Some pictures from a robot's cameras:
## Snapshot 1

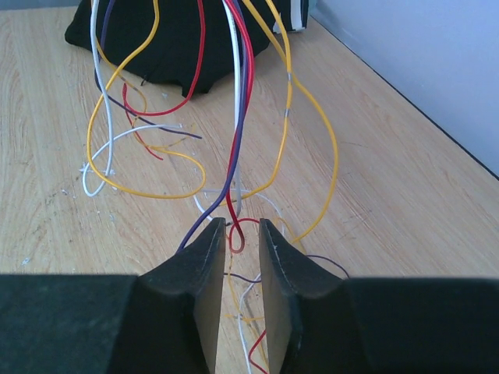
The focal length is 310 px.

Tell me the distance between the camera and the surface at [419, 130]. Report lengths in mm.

About 490 millimeters.

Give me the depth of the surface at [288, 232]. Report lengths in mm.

345 millimeters from the camera.

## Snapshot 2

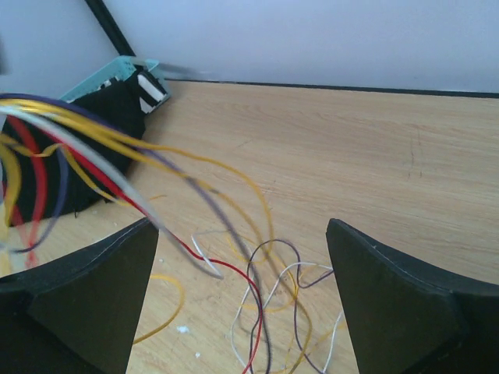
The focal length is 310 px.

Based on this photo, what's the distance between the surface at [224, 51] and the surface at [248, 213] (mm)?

The distance is about 427 millimeters.

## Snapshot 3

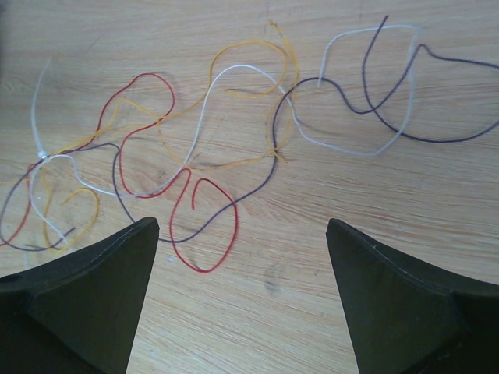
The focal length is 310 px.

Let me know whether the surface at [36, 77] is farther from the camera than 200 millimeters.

yes

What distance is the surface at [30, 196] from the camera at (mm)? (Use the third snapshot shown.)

Somewhere near 388 millimeters.

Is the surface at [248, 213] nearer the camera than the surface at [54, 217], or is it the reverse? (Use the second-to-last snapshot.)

The surface at [248, 213], by the look of it.

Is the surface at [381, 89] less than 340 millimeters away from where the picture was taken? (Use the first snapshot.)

no

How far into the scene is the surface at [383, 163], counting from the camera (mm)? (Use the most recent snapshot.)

Approximately 258 millimeters.

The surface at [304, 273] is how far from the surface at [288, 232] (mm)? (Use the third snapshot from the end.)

About 266 millimeters, straight-line.

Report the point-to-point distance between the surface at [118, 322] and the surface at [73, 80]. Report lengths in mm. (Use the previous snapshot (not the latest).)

The distance is about 855 millimeters.

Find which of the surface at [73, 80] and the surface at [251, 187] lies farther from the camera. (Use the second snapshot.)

The surface at [73, 80] is farther.

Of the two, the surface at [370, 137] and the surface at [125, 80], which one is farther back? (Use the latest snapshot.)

My answer is the surface at [125, 80].

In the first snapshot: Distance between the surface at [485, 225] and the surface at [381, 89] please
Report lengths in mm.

I get 278 millimeters.

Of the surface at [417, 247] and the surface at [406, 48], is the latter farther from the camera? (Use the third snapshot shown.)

yes

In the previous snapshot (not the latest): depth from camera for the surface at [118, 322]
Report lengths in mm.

It's 106 millimeters away.

